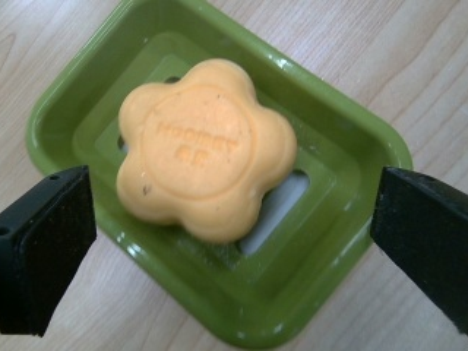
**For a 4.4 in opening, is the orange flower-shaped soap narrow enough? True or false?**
True

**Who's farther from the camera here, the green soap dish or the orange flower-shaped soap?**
The green soap dish

